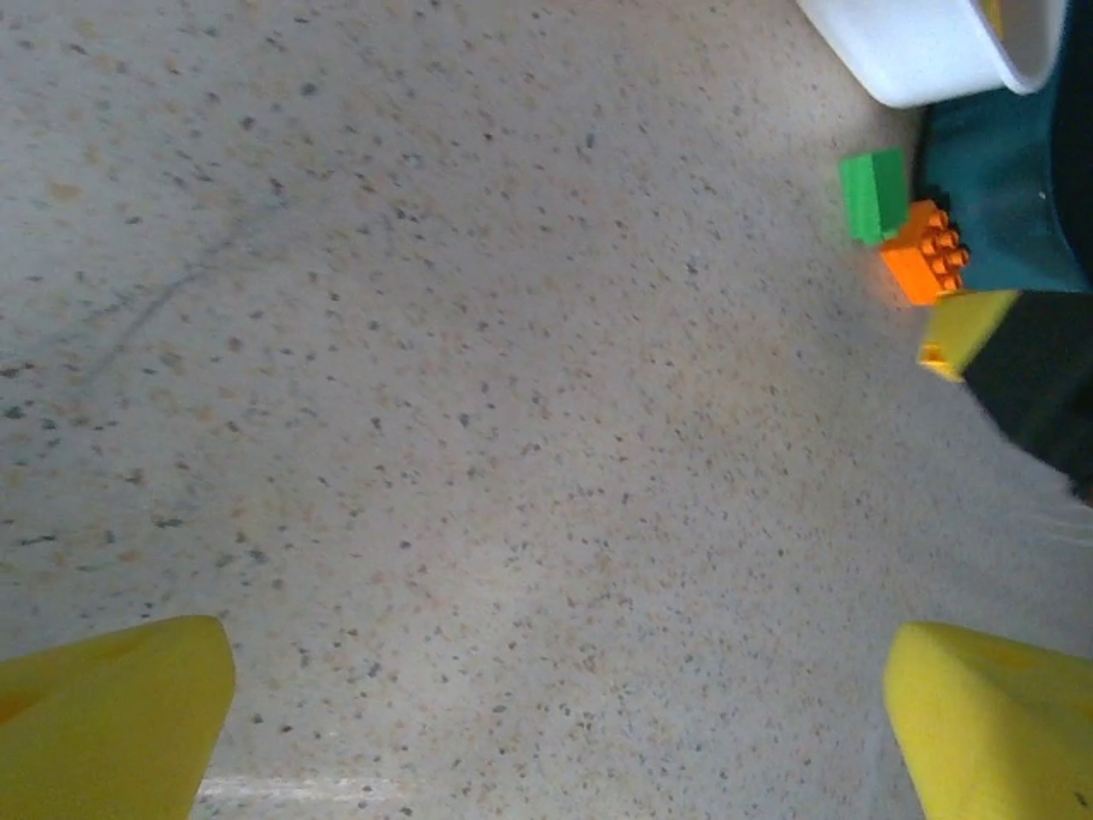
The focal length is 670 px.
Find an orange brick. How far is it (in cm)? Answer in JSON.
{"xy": [924, 253], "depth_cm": 33.8}
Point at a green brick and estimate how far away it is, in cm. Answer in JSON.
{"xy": [873, 193], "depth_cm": 31.5}
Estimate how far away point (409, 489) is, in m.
0.188
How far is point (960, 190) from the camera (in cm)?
34.2
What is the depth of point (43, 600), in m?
0.138
